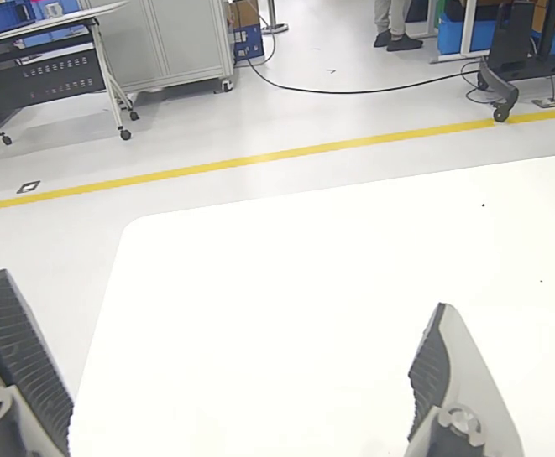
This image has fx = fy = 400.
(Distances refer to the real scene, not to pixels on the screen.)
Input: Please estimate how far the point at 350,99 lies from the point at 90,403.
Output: Around 2.64 meters.
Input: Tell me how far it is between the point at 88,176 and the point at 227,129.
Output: Around 0.88 meters.
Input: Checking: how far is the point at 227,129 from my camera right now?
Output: Around 2.54 meters.
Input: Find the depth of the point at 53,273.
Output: Around 1.54 meters.
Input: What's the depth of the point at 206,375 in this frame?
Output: Around 0.32 meters.
